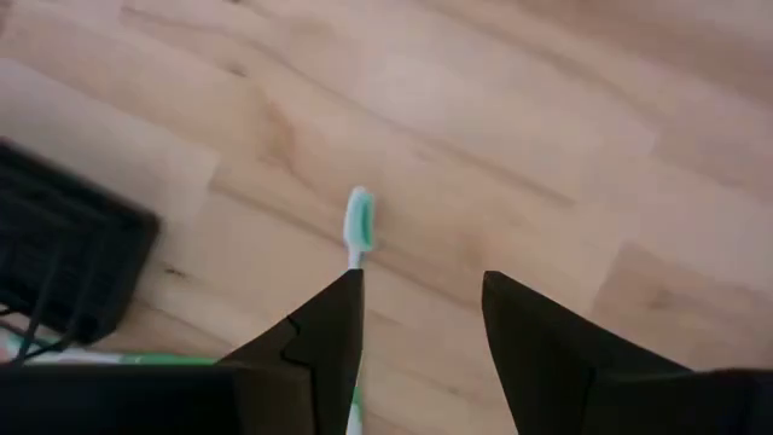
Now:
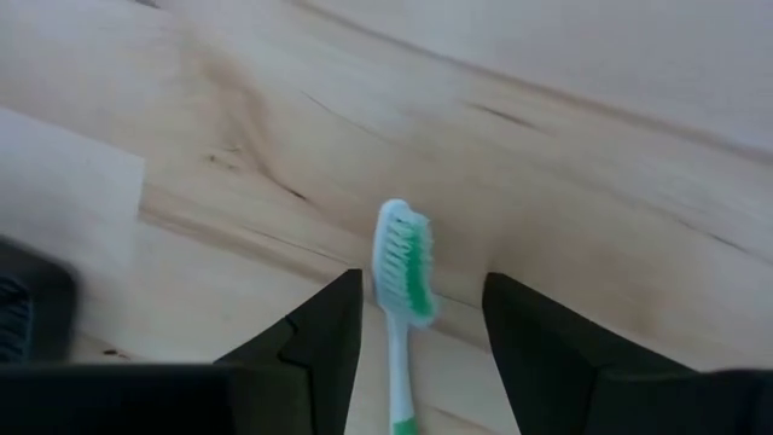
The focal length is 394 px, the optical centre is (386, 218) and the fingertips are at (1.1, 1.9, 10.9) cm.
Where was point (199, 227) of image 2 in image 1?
[246, 196]
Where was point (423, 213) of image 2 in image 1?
[373, 196]
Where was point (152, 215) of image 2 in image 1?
[219, 187]
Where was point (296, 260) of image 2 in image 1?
[301, 219]
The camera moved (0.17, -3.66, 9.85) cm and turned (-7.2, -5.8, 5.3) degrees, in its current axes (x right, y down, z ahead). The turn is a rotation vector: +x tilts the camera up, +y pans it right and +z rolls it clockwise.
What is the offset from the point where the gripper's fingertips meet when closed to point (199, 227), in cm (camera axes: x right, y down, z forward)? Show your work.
Same point in image 1: (246, 196)
Lens distortion: small
Without the rotation = (246, 196) rotated by (7.2, 5.8, -5.3) degrees = (284, 158)
Disparity in x = 284 − 199 = 85 px
Pixels from centre = 284 − 386 = -102 px
Depth = (focal length × move right − pixels from centre × move ahead) / disparity = (394 × 0.17 − (-102) × 9.85) / 85 = (66.98 − (-1004.7)) / 85 = 1071.68 / 85 = 12.6 cm
Right of the camera = (x − centre x) × depth / focal length = (199 − 386) × 12.6 / 394 = -6.0 cm
Down from the camera = (y − centre y) × depth / focal length = (227 − 218) × 12.6 / 394 = 0.3 cm
From the fingertips = (right, down, depth) − fingertips = (-6.0, 0.3, 12.6) − (1.1, 1.9, 10.9) = (-7.1, -1.6, 1.7) cm
If I closed now, would that point be between the fingertips? no
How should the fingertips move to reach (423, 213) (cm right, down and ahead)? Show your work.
Same point in image 1: (373, 196)
Lens distortion: small
Without the rotation = (373, 196) rotated by (7.2, 5.8, -5.3) degrees = (409, 145)
Disparity in y = 145 − 213 = -68 px
Pixels from centre = 145 − 218 = -73 px
Depth = (focal length × move down − pixels from centre × move ahead) / disparity = (394 × (-3.66) − (-73) × 9.85) / (-68) = (-1442.04 − (-719.05)) / (-68) = -722.99 / (-68) = 10.6 cm
Right of the camera = (x − centre x) × depth / focal length = (423 − 386) × 10.6 / 394 = 1.0 cm
Down from the camera = (y − centre y) × depth / focal length = (213 − 218) × 10.6 / 394 = -0.1 cm
From the fingertips = (right, down, depth) − fingertips = (1.0, -0.1, 10.6) − (1.1, 1.9, 10.9) = (-0.1, -2.0, -0.3) cm
If I closed now, would that point be between the fingertips? no
